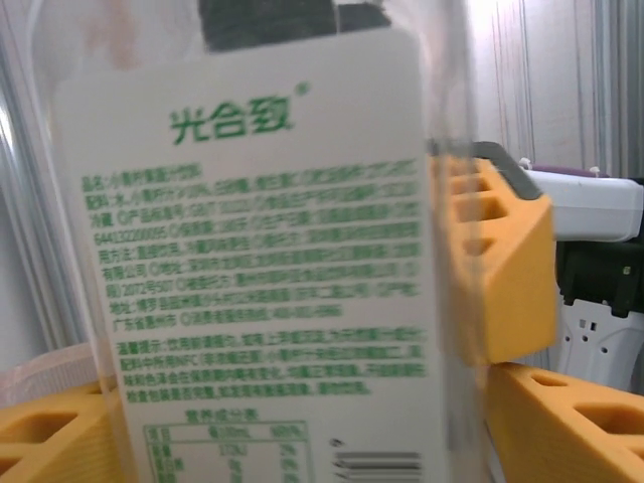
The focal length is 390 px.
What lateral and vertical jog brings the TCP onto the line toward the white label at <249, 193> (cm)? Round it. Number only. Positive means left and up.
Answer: [1, 5]
